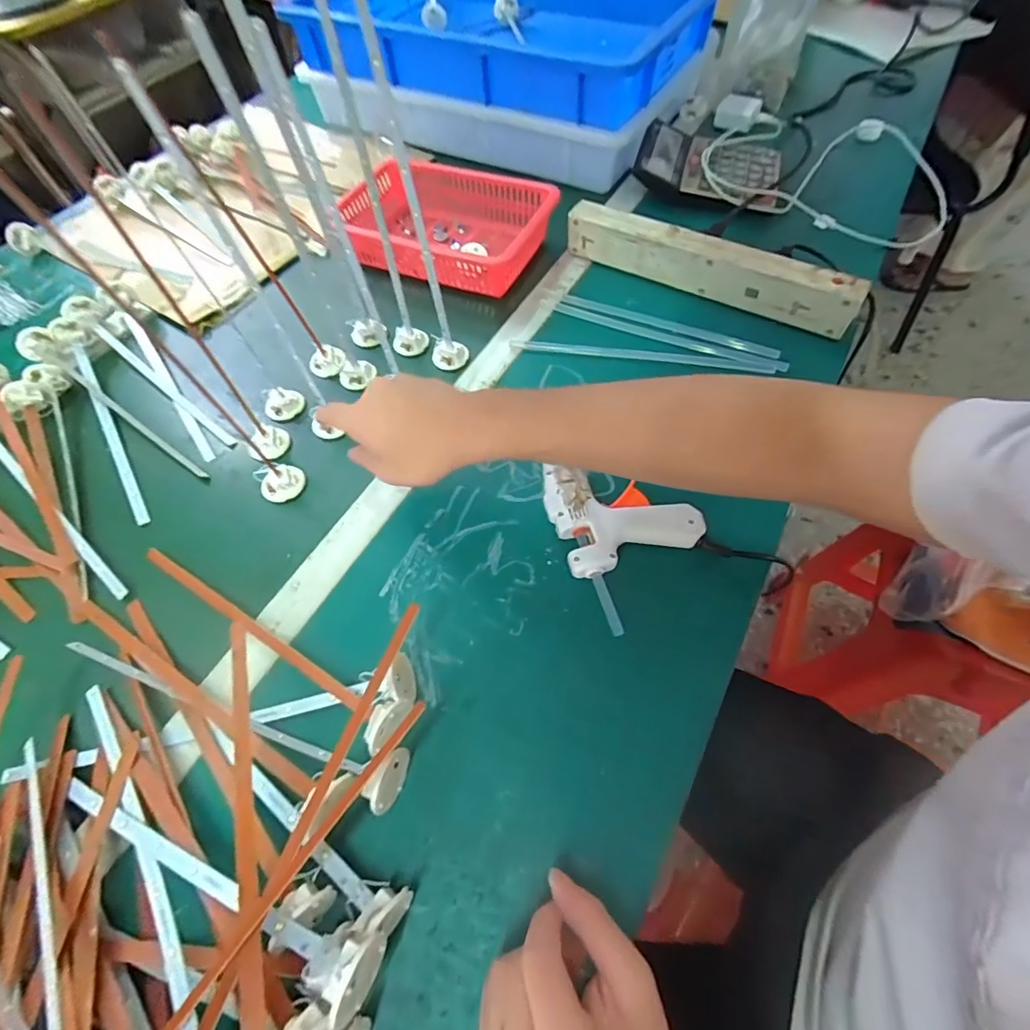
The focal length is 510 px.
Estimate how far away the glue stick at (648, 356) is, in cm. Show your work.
Endpoints: (511, 343), (787, 370)
True span ~ 28.6 cm
Span in the image = sqrt((787 - 511)**2 + (370 - 343)**2) = 277 px
Distance = focal length * true span / span in the image = 510 * 28.6 / 277 = 52.7 cm
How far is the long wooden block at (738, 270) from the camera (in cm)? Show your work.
Endpoints: (568, 224), (860, 312)
True span ~ 32.8 cm
Span in the image = sqrt((860 - 568)**2 + (312 - 224)**2) = 305 px
Distance = focal length * true span / span in the image = 510 * 32.8 / 305 = 54.8 cm
